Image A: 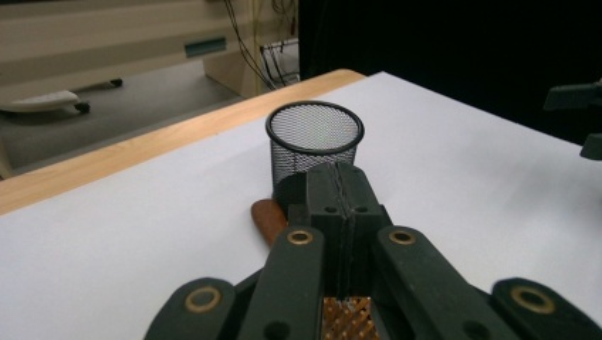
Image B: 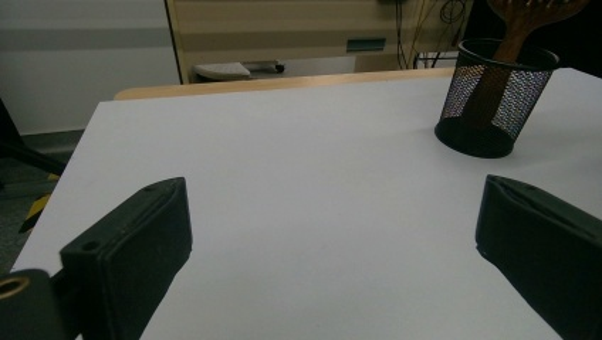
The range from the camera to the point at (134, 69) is 127.1 centimetres.
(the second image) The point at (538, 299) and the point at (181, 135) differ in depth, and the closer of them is the point at (538, 299).
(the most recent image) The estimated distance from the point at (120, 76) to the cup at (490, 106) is 138.5 centimetres.
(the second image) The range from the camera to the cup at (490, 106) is 29.4 centimetres.
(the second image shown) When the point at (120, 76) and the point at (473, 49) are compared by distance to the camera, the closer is the point at (473, 49).
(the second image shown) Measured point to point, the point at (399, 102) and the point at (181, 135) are 28.5 centimetres apart.
